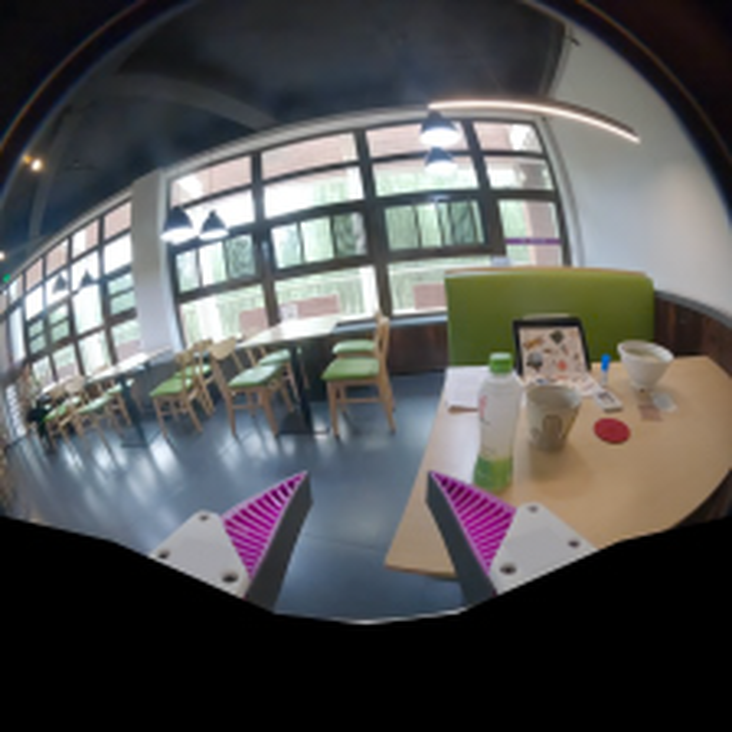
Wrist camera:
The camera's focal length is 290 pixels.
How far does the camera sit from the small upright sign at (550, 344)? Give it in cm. 71.8
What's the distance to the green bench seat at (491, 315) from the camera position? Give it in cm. 128.4
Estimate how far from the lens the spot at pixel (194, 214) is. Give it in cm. 288.4
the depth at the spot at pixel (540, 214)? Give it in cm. 259.9
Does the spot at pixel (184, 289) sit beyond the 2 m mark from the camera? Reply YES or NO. YES
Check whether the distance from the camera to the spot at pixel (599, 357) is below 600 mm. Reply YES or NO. NO
